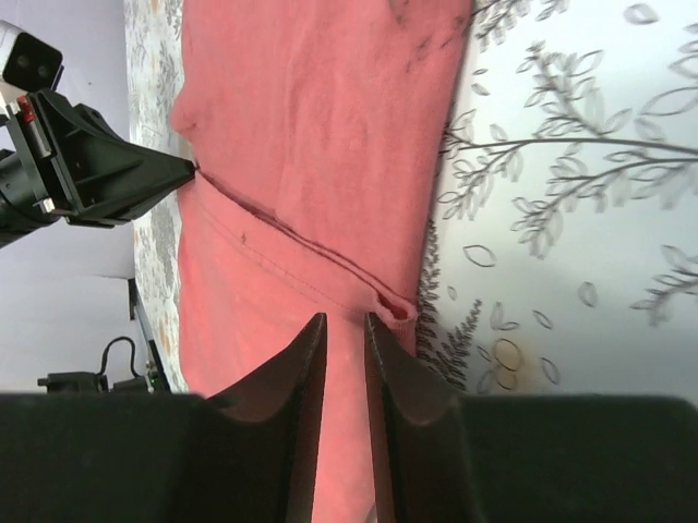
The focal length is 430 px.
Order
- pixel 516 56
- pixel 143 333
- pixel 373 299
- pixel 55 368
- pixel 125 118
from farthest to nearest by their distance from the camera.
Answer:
pixel 55 368
pixel 143 333
pixel 125 118
pixel 373 299
pixel 516 56

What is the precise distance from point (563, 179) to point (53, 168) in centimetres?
34.4

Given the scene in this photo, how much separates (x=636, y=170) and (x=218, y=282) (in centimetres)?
24.0

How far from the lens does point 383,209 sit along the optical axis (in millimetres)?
140

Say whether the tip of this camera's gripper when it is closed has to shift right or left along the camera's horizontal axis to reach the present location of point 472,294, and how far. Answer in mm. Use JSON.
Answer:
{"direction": "right", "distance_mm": 35}

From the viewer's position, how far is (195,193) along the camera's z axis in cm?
31.5

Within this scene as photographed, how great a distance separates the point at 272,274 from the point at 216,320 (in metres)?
0.110

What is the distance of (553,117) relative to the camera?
9.4 centimetres

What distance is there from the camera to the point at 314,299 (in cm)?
17.8

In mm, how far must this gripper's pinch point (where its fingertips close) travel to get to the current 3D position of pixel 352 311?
9

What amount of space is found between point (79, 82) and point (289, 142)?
2.136 ft

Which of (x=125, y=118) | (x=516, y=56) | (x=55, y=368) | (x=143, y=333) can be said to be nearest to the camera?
(x=516, y=56)

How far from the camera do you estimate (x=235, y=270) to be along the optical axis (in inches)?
9.60

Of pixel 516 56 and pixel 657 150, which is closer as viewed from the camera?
pixel 657 150

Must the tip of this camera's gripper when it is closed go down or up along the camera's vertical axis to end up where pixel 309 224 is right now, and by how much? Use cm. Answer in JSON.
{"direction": "up", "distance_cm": 3.6}

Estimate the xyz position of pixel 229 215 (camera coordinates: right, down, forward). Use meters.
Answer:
(-0.069, -0.030, 0.248)

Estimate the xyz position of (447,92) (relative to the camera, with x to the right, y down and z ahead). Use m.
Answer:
(0.027, -0.048, 0.117)

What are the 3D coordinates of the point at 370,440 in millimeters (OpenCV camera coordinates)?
(8, 63, 155)

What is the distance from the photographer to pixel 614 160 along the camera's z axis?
0.277 ft

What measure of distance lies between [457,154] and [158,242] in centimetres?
49.4

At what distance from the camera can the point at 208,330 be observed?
0.321 meters

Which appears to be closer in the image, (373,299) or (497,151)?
(497,151)

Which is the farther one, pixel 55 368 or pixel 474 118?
pixel 55 368

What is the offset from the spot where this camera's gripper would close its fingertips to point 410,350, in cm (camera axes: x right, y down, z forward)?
(2.1, 0.8, -1.1)

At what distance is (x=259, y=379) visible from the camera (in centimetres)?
8.8

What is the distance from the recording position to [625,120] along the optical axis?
8.2 centimetres

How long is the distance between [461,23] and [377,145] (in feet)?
0.137
